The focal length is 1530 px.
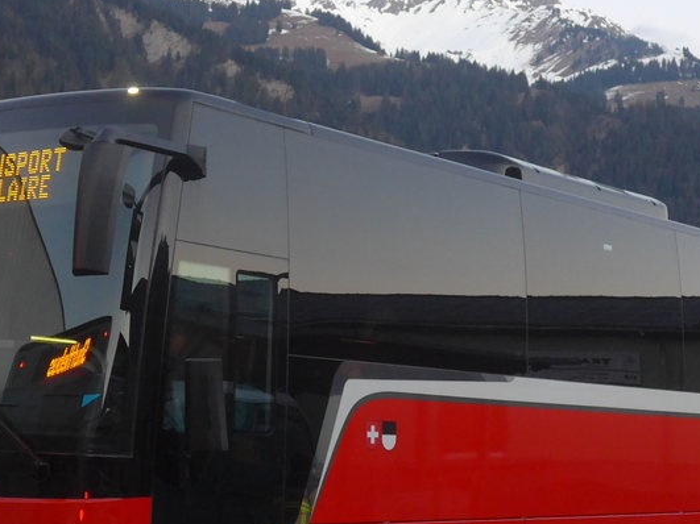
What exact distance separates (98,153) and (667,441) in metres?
5.73

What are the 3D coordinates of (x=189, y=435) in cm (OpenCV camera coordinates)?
(-75, 81, 715)

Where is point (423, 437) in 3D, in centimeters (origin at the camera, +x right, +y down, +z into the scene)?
(42, 99, 863)

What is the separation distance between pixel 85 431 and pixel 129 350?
414mm

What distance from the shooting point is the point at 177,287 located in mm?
7235

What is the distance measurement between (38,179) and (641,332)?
15.8ft

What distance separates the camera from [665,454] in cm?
1075

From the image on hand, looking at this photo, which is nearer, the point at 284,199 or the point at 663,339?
the point at 284,199

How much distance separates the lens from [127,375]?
6995mm

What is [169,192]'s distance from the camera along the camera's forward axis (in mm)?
7282

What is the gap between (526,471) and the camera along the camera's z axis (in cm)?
940

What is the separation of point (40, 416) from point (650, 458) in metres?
5.04

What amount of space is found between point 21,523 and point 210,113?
217 cm

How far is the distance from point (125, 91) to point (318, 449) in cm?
208

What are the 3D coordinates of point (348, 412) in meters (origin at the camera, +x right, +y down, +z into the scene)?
(-0.01, 0.80, 8.12)

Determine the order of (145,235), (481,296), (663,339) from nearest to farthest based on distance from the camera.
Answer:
(145,235), (481,296), (663,339)

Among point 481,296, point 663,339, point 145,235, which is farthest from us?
point 663,339

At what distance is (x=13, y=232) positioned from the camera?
7450mm

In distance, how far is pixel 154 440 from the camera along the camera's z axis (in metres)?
7.06

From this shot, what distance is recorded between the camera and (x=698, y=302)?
11.4 metres

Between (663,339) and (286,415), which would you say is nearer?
(286,415)

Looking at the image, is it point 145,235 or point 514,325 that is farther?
point 514,325

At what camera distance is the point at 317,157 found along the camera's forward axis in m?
8.25
